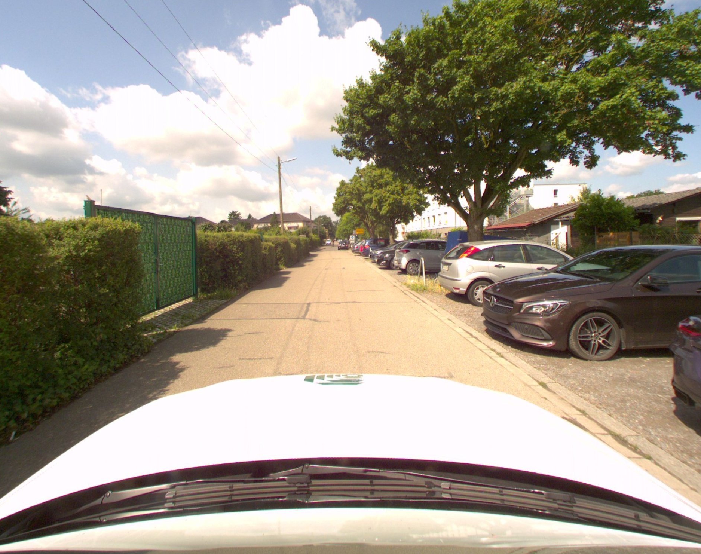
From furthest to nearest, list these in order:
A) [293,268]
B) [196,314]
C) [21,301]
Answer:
[293,268], [196,314], [21,301]

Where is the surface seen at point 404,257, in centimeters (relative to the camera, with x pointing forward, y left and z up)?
(1543, -220, 85)

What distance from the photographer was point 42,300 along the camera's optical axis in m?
3.45

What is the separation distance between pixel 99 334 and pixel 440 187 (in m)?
10.1

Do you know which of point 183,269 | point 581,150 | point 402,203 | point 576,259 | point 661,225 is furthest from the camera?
point 402,203

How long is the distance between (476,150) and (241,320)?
8081 millimetres

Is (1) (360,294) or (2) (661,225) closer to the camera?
(1) (360,294)

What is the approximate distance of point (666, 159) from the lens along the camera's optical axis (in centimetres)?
902

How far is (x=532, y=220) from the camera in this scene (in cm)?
2092

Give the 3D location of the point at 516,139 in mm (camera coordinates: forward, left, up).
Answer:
(8890, -4063, 3347)

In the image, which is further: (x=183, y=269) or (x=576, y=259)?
(x=183, y=269)

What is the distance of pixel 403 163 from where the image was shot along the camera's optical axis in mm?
11598

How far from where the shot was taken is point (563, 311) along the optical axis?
4.80m

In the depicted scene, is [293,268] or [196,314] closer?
[196,314]

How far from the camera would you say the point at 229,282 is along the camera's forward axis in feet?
35.4

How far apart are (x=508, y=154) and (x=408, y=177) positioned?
10.3 feet

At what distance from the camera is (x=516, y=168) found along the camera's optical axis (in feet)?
33.0

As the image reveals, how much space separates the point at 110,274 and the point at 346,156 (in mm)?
10116

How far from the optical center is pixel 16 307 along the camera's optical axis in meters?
3.03

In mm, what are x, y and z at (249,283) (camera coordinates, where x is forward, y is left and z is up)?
(11822, 3361, -203)

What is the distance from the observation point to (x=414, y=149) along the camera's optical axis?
31.9 feet

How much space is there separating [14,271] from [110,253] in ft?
4.47

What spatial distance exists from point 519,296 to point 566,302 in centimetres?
52
